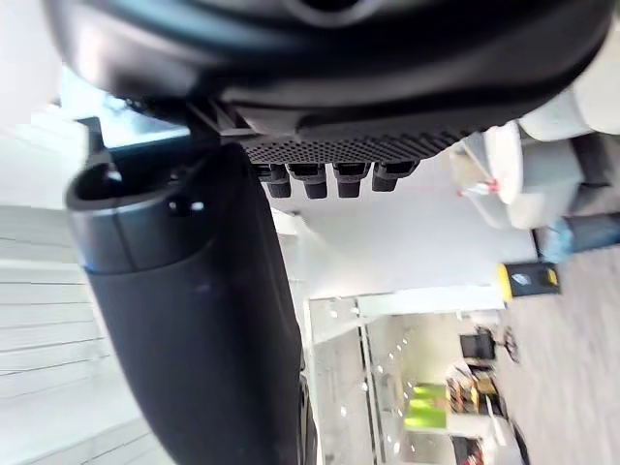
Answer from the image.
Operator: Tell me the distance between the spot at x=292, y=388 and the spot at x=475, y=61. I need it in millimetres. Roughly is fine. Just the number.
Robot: 80
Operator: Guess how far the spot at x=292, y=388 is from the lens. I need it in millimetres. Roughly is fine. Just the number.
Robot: 77
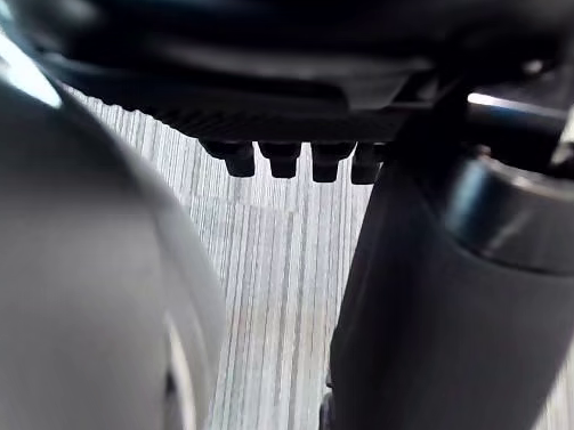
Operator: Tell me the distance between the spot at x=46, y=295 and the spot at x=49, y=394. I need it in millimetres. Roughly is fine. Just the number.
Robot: 40
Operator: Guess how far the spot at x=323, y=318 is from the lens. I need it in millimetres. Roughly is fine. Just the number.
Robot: 597
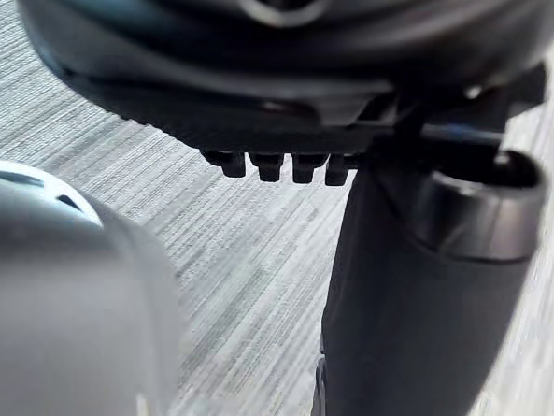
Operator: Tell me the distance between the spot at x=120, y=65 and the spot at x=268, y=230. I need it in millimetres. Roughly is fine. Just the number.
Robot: 540
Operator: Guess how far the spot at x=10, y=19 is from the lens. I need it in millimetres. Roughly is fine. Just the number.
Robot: 475
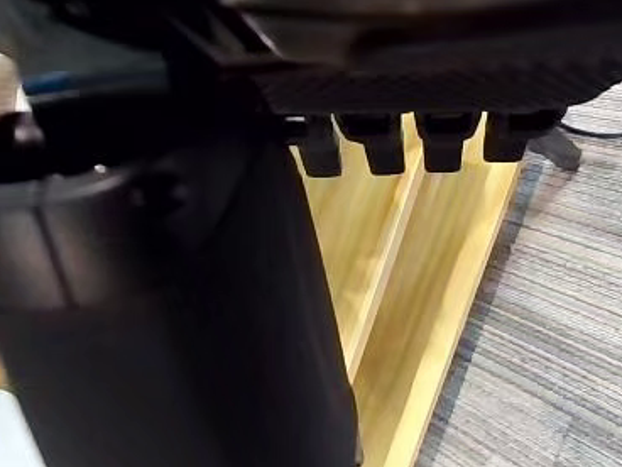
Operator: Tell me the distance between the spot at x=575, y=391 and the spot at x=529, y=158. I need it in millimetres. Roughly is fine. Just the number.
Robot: 289
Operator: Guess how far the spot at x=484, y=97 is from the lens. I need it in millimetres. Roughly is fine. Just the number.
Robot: 62
